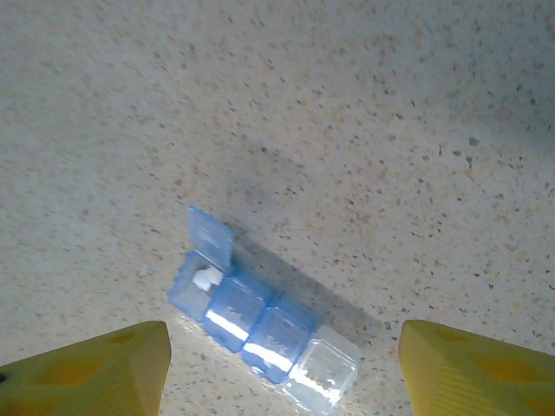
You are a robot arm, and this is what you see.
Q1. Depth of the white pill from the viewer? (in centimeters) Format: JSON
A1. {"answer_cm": 19.6}

